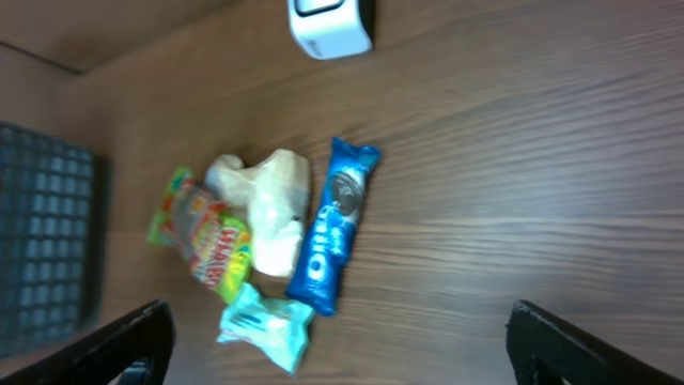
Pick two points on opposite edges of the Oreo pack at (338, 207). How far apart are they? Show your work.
Actual size ≈ 18.4 cm
Edges: (310, 305), (356, 145)
Apparent size = sqrt((356 - 310)^2 + (305 - 145)^2) = 166 px
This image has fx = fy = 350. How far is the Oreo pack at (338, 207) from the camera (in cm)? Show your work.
Distance = focal length * actual size / apparent size = 350 * 18.4 / 166 = 38.8 cm
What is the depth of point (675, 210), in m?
0.27
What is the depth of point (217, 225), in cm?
42.8
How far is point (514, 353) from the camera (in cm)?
9.1
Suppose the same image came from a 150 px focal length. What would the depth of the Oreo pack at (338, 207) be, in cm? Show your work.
Distance = focal length * actual size / apparent size = 150 * 18.4 / 166 = 16.6 cm
